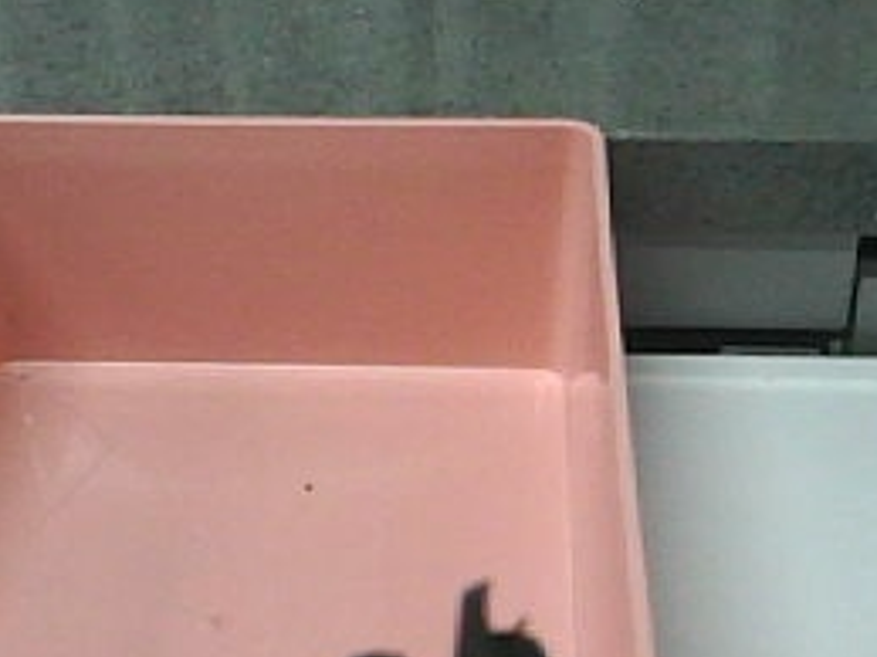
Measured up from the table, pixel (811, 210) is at 61 mm.
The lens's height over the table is 349 mm.
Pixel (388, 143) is 96 mm above the table.
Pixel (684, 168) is 77 mm above the table.
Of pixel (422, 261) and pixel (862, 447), pixel (422, 261) is higher.
